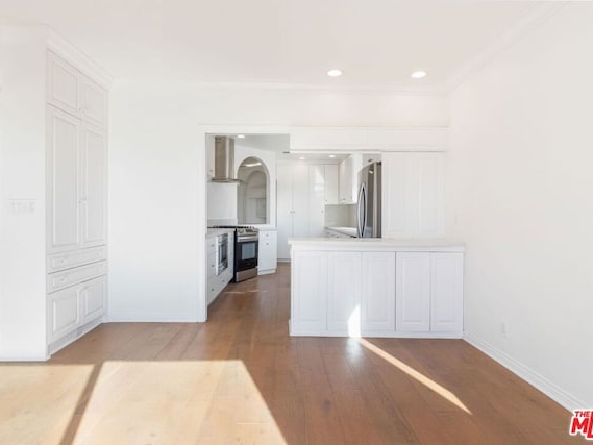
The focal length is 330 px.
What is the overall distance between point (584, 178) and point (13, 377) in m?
4.05

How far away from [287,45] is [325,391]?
273cm

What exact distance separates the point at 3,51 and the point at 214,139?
3193 millimetres

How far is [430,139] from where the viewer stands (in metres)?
3.80

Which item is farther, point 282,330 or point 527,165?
point 282,330

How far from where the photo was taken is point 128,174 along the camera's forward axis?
3633 millimetres

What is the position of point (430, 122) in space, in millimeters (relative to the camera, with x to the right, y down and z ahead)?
(1515, -1130, 3829)

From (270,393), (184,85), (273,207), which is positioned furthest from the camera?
(273,207)

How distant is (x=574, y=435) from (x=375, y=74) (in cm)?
317

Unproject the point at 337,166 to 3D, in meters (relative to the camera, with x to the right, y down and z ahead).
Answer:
(0.76, -1.06, 6.33)

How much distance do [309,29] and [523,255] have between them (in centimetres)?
239

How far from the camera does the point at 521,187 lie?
8.53 ft

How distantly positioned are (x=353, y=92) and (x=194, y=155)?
1.92 meters

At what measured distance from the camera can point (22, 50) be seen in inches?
104

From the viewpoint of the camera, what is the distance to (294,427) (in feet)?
6.14

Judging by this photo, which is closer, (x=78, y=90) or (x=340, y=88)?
(x=78, y=90)

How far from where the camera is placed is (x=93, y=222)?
10.9ft

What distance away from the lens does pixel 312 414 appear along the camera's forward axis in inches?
79.1

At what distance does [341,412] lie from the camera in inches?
80.3

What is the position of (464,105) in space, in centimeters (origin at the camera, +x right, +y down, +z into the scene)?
(170, -119, 346)

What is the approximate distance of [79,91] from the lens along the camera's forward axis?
3084 mm

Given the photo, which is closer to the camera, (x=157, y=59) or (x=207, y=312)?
(x=157, y=59)

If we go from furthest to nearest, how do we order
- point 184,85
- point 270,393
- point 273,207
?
point 273,207 > point 184,85 > point 270,393
